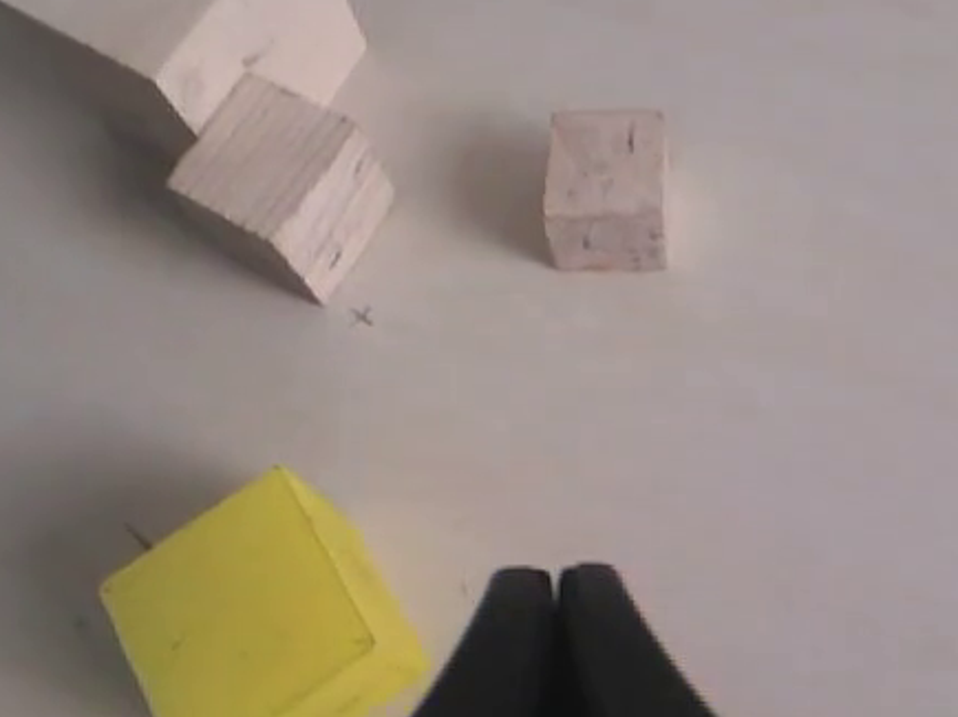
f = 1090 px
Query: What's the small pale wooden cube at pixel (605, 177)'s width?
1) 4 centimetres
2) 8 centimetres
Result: 1
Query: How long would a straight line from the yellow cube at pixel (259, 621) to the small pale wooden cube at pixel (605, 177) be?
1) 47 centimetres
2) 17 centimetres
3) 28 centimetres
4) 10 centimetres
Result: 2
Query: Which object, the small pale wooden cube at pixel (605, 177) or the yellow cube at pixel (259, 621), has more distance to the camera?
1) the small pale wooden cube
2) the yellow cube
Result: 1
